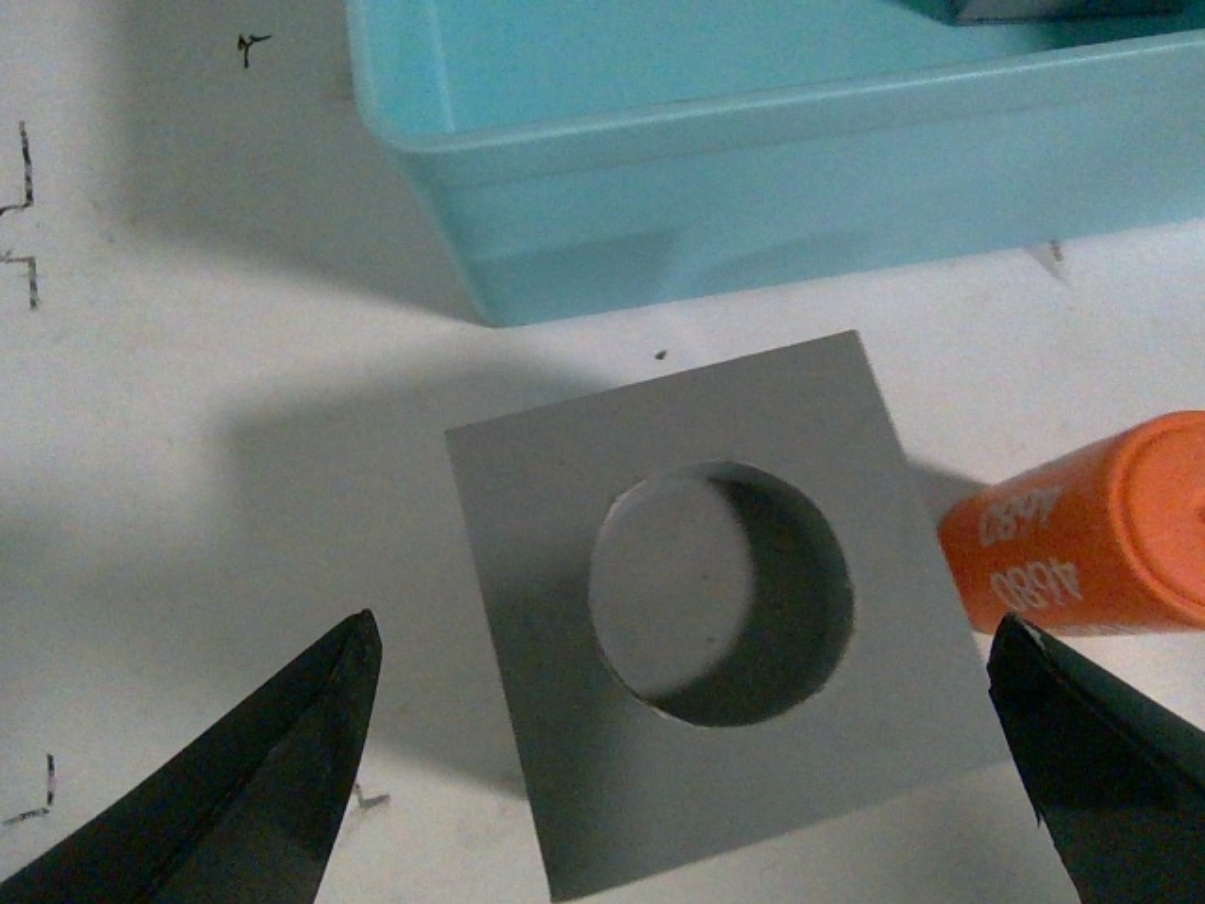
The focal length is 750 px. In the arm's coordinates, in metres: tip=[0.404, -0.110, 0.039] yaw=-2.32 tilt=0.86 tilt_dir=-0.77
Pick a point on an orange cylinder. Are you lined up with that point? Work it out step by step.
Orange cylinder: at (1085, 545)
Spot straight below the gripper: (635, 654)
Gap right in the image ≈ 0.095 m
Gap up in the image ≈ 0.024 m
Image right, in the arm's axes = (cos(yaw), sin(yaw)) = (cos(-2.32), sin(-2.32)) = (-0.681, -0.732)
Image up, in the arm's axes = (-sin(yaw), cos(yaw)) = (0.732, -0.681)
Move = gap right × image right + gap up × image up = 0.095 × (-0.681, -0.732) + 0.024 × (0.732, -0.681) = (-0.047, -0.086) m
New position = tip + move = (0.404, -0.110) + (-0.047, -0.086) = (0.357, -0.196) m
Distance to move = √((-0.047)² + (-0.086)²) = 0.098 m
Lined up (within 0.02 m)? 0.098 ≥ 0.02, so no
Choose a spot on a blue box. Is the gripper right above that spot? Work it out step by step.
Blue box: at (609, 155)
Spot straight below the gripper: (635, 654)
Gap right in the image ≈ -0.009 m
Gap up in the image ≈ 0.094 m
Image right, in the arm's axes = (cos(yaw), sin(yaw)) = (cos(-2.32), sin(-2.32)) = (-0.681, -0.732)
Image up, in the arm's axes = (-sin(yaw), cos(yaw)) = (0.732, -0.681)
Move = gap right × image right + gap up × image up = -0.009 × (-0.681, -0.732) + 0.094 × (0.732, -0.681) = (0.075, -0.057) m
New position = tip + move = (0.404, -0.110) + (0.075, -0.057) = (0.479, -0.167) m
Distance to move = √(0.075² + (-0.057)²) = 0.094 m
Lined up (within 0.02 m)? 0.094 ≥ 0.02, so no
